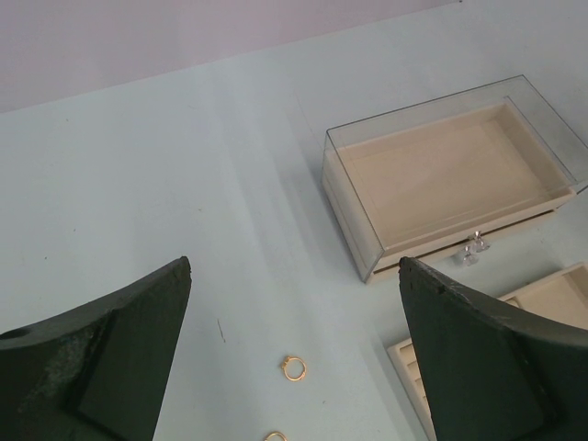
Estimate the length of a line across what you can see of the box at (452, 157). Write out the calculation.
Actual span ≈ 14.6 cm
Opposite edges: (433, 101), (477, 232)
Apparent span = √((477 - 433)² + (232 - 101)²) = 138 px
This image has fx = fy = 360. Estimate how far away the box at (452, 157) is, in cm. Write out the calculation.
Depth = focal length · actual span / apparent span = 360 · 14.6 / 138 = 38.1 cm
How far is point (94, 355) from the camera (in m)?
0.08
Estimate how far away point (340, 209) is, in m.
0.39
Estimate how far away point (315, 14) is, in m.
0.52
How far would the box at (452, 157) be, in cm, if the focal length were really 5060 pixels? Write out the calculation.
Depth = focal length · actual span / apparent span = 5060 · 14.6 / 138 = 535.3 cm
